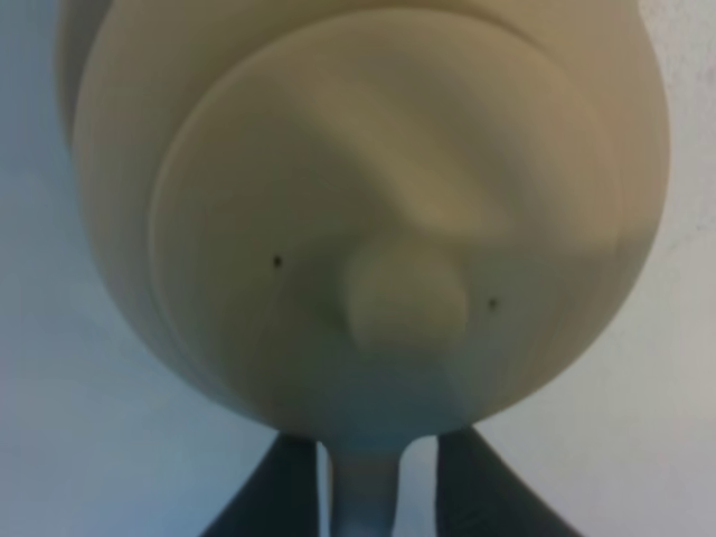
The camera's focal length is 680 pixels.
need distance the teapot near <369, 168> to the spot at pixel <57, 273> 4.7 inches
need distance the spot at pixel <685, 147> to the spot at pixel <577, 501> 4.8 inches
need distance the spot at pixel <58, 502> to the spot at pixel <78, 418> 1.5 inches
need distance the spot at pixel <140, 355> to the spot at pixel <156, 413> 0.9 inches
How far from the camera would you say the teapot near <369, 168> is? 3.1 inches
